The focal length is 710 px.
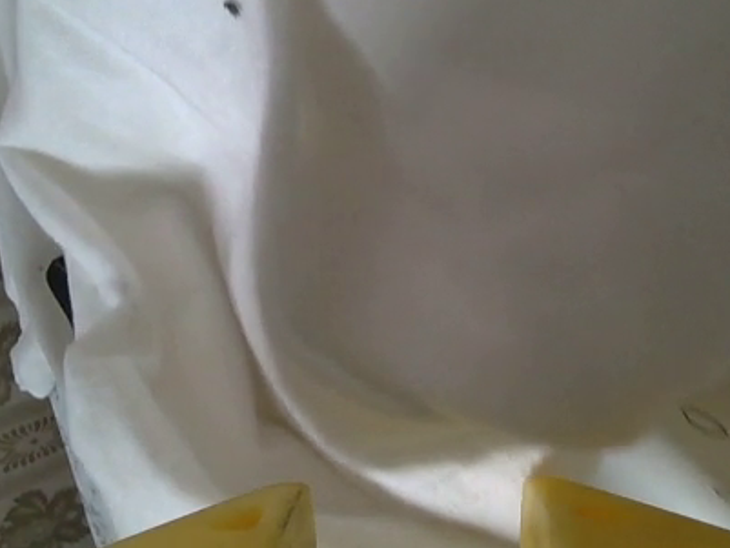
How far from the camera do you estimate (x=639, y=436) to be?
0.096 m

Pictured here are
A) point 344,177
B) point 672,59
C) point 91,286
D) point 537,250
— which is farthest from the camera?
point 91,286

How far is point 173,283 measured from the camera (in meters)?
0.142

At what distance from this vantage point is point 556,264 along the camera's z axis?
0.326 ft

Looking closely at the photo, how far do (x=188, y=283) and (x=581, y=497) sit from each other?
0.289 ft

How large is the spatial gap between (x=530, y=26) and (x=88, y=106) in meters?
0.090

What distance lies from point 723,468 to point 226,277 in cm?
9.3

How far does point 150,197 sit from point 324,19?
54mm

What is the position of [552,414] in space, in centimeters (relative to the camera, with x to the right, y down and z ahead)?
(2.8, 2.1, 10.5)

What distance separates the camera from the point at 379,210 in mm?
119

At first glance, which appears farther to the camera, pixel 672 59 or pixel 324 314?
pixel 324 314

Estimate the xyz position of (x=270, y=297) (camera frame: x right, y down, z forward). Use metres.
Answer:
(-0.017, 0.004, 0.133)

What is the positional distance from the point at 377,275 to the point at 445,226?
0.017m

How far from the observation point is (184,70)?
5.12 inches

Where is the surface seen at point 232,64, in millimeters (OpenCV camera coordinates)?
(-23, -37, 124)

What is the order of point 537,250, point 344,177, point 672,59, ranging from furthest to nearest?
1. point 344,177
2. point 537,250
3. point 672,59

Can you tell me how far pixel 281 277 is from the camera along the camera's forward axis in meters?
0.132

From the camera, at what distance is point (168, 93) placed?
0.439 feet

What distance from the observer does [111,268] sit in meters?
0.141

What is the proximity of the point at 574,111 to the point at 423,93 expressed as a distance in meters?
0.025

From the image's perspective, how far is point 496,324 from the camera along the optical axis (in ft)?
0.357

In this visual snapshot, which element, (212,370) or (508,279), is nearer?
(508,279)

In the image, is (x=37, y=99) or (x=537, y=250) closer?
(x=537, y=250)
